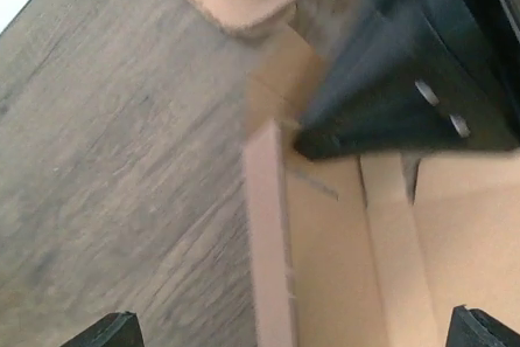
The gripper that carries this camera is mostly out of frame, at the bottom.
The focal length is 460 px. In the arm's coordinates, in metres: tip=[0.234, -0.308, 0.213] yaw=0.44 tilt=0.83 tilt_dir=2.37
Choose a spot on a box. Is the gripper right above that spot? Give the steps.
Box: at (496, 261)
Spot straight below the gripper: (416, 329)
Gap right in the image ≈ 0.051 m
Gap up in the image ≈ 0.037 m
Image right, in the arm's axes = (cos(yaw), sin(yaw)) = (cos(0.44), sin(0.44)) = (0.905, 0.426)
Image up, in the arm's axes = (-sin(yaw), cos(yaw)) = (-0.426, 0.905)
Move = gap right × image right + gap up × image up = 0.051 × (0.905, 0.426) + 0.037 × (-0.426, 0.905) = (0.030, 0.055) m
New position = tip + move = (0.234, -0.308) + (0.030, 0.055) = (0.264, -0.253) m
Length of the move = √(0.030² + 0.055²) = 0.063 m
Lined up (within 0.02 m)? 0.063 ≥ 0.02, so no
